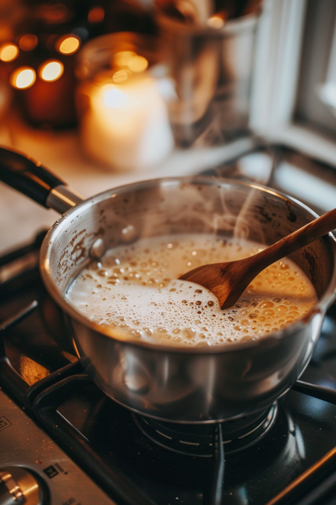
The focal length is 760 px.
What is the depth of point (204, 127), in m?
0.74
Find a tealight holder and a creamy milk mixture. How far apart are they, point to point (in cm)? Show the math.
Tealight holder: pixel (122, 102), depth: about 67.5 cm
Creamy milk mixture: pixel (187, 304), depth: about 49.6 cm
Gap across the image: about 17.5 cm
Depth gap = 67.5 - 49.6 = 17.9 cm
Total distance = sqrt(gap across the image^2 + depth gap^2) = sqrt(17.5^2 + 17.9^2) = 25.0 cm
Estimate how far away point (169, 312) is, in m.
0.49
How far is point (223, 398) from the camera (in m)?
0.41
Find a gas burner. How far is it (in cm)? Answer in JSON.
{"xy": [205, 433], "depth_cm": 45.4}
